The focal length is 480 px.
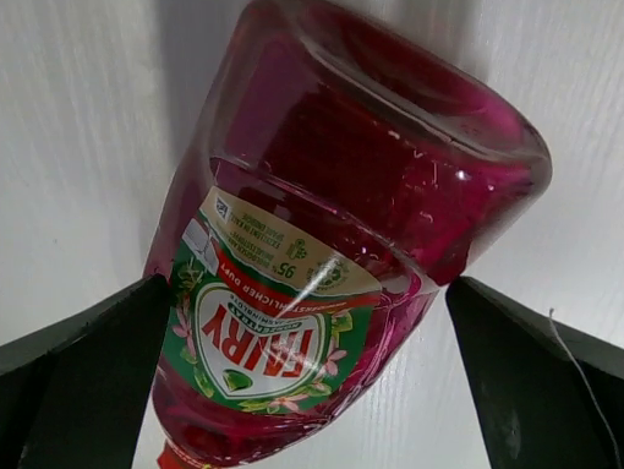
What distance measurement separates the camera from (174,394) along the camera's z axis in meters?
0.148

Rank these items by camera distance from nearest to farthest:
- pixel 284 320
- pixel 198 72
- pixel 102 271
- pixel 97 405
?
pixel 97 405
pixel 284 320
pixel 198 72
pixel 102 271

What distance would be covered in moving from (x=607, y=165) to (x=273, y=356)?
0.128 meters

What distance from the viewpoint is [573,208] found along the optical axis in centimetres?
16.9

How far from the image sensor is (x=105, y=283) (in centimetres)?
19.3

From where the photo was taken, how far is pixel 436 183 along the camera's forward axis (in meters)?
0.104

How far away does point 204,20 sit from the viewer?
13.3cm

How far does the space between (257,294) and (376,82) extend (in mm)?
59

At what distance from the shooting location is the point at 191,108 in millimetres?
149

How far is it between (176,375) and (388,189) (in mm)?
87

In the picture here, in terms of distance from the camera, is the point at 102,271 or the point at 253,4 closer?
the point at 253,4

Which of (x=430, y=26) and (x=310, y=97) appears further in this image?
(x=430, y=26)

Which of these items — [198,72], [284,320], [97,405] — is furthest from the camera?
[198,72]

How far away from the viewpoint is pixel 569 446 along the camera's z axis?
81 mm

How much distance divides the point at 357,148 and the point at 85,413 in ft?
0.249

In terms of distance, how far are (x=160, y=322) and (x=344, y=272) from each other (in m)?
0.058

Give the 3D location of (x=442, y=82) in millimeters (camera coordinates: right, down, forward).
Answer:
(35, -41, 126)

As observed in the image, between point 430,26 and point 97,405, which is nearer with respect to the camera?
point 97,405

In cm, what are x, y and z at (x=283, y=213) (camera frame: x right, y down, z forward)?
(-0.7, -0.5, 11.0)

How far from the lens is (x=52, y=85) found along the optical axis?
145mm

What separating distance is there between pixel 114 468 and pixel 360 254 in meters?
0.073

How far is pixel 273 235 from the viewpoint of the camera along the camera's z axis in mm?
113

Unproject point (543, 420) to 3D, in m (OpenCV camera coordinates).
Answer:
(0.044, 0.035, 0.089)
